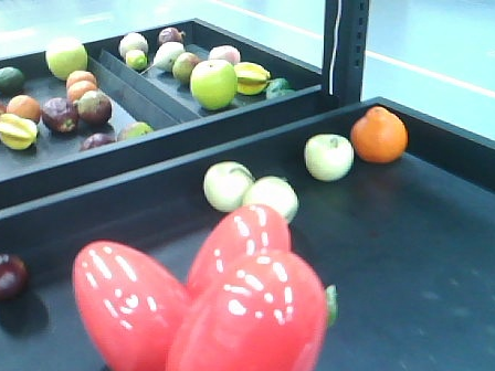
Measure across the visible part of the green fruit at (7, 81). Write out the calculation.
Physical span ≈ 7.0 cm
Edge pixels: (7, 66), (7, 94)
Apparent span = 94 - 66 = 28 px
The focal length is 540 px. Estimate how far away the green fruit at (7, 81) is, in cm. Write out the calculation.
Depth = focal length * physical span / apparent span = 540 * 7.0 / 28 = 135.0 cm
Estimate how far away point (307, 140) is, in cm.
102.9
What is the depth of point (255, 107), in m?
1.080
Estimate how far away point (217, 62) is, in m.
1.231
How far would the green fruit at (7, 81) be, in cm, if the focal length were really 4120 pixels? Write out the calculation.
Depth = focal length * physical span / apparent span = 4120 * 7.0 / 28 = 1030.0 cm
